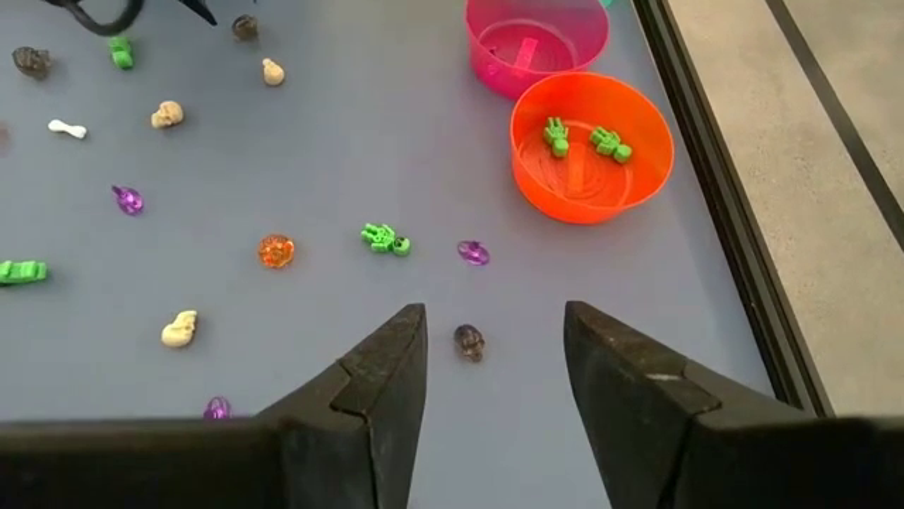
> Hit the orange bowl at (591, 146) sideways toward the nearest side edge of the frame. Which way is that, left or right?
A: right B: left
A
> After mirroring the image top-to-bottom, is the orange bowl at (591, 146) on the left or right side?
A: right B: left
A
